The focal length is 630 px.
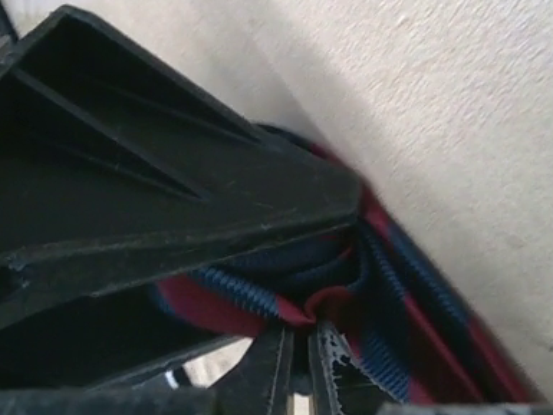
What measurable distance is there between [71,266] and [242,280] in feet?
0.171

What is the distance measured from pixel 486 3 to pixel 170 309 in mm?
109

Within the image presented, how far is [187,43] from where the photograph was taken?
0.711ft

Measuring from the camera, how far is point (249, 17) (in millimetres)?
179

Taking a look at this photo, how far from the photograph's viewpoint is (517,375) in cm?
12.9

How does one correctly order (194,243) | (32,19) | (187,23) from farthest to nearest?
(32,19), (187,23), (194,243)

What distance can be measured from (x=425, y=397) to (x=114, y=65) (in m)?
0.105

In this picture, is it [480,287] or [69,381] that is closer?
[480,287]

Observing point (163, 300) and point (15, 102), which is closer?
point (15, 102)

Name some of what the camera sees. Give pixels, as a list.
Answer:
- maroon tie (368, 318)

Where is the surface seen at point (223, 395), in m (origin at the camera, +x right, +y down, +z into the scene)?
(-0.008, 0.027, 0.092)

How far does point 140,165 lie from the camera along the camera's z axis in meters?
0.134

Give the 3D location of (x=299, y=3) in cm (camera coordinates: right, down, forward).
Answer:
(0.6, -5.2, 15.6)

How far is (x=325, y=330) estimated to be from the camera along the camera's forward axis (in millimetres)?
129

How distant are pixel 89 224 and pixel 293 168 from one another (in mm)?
47

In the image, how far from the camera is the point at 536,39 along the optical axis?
0.102m

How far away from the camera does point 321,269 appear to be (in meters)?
0.156

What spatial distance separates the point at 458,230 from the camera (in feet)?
0.432
